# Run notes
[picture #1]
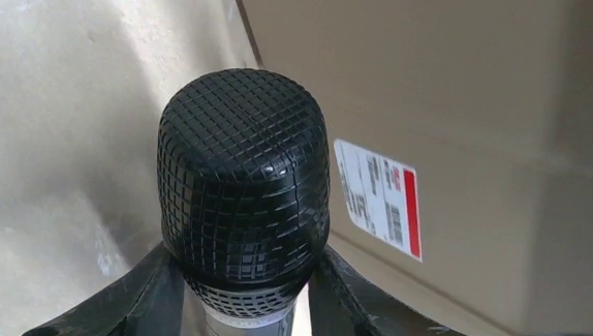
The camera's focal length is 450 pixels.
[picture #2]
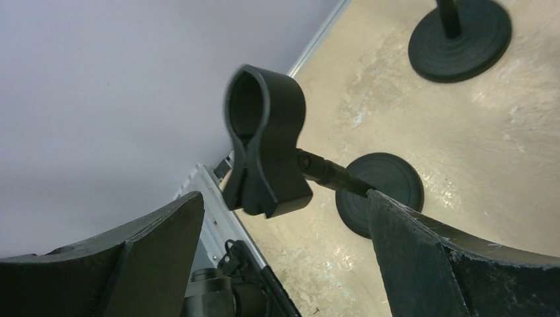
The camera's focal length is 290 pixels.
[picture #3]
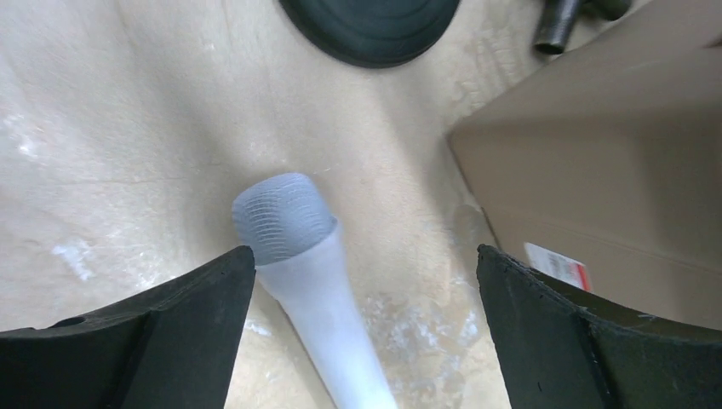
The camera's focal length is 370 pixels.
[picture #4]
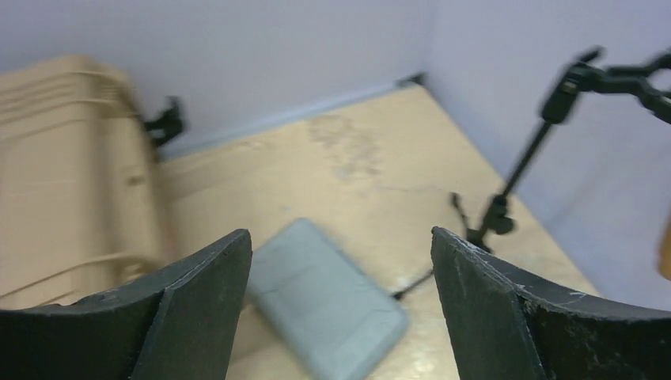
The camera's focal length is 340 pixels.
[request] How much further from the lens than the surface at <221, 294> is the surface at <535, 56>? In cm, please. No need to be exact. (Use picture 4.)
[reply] 33 cm
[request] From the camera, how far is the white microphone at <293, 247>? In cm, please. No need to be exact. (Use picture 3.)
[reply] 17 cm
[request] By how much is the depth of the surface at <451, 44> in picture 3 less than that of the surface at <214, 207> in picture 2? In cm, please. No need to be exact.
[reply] 32 cm
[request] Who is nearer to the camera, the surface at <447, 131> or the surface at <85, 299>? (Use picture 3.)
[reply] The surface at <85, 299>
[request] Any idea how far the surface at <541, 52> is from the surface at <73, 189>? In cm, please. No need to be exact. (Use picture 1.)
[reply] 15 cm
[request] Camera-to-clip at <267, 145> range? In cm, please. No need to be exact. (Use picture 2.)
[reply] 18 cm
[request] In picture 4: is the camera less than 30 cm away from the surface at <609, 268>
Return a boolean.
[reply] False
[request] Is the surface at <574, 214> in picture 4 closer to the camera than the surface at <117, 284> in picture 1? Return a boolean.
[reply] False
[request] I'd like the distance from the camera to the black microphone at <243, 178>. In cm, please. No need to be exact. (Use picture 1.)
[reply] 9 cm
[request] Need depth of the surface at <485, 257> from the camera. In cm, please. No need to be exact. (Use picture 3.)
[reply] 14 cm
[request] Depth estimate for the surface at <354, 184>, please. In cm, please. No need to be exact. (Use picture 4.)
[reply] 55 cm
